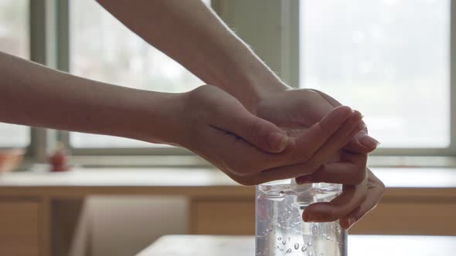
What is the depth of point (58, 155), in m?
2.445
